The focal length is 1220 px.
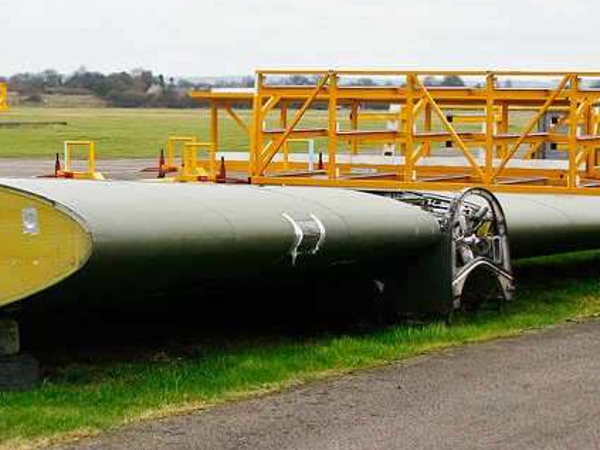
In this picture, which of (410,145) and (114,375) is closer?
(114,375)

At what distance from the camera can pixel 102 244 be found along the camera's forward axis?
853 cm

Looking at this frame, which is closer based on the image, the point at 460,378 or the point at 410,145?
the point at 460,378

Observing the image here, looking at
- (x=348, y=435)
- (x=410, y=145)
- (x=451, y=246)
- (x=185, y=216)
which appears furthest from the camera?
(x=410, y=145)

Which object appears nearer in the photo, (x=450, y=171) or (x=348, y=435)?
(x=348, y=435)

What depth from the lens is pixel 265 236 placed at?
10.4 m

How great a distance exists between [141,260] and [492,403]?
277 centimetres

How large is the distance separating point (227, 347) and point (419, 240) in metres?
2.20

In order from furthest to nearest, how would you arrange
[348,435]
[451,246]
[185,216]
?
1. [451,246]
2. [185,216]
3. [348,435]

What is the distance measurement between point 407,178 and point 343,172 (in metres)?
4.06

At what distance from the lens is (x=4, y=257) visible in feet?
28.3

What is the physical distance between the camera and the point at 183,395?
929cm

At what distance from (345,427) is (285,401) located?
3.20 feet

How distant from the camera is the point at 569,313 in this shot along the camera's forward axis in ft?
45.5

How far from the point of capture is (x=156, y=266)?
30.3 ft

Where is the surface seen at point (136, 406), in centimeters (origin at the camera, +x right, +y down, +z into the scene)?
(-119, 133, 887)

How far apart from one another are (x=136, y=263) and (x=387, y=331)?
14.1 feet

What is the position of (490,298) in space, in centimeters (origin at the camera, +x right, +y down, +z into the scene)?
(200, 79, 1337)

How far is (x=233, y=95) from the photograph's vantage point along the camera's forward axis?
2281cm

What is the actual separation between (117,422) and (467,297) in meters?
6.33

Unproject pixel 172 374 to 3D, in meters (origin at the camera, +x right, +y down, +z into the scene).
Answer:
(-1.06, 1.24, 10.13)

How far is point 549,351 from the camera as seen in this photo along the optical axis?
37.3ft

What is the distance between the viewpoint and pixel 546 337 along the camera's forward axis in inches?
479
